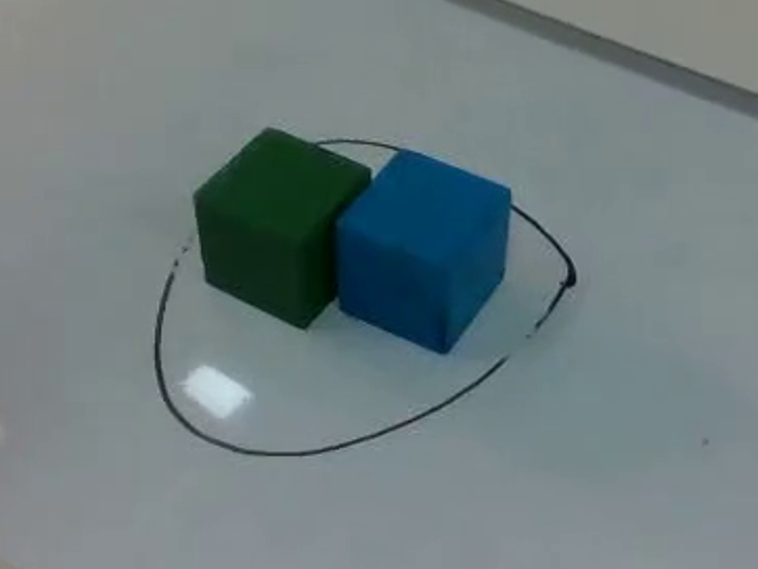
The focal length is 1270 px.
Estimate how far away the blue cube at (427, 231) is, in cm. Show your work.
True size: about 6.7 cm
Opposite edges: (387, 329), (454, 168)
Size in the image = sqrt((454 - 387)^2 + (329 - 168)^2) = 174 px
Distance = focal length * true size / size in the image = 1270 * 6.7 / 174 = 48.9 cm
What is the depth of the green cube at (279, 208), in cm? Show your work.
True size: about 6.6 cm
Opposite edges: (242, 299), (307, 142)
Size in the image = sqrt((307 - 242)^2 + (299 - 142)^2) = 170 px
Distance = focal length * true size / size in the image = 1270 * 6.6 / 170 = 49.3 cm
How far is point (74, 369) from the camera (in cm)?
49.3
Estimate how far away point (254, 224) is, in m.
0.471
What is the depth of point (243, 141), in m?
0.584
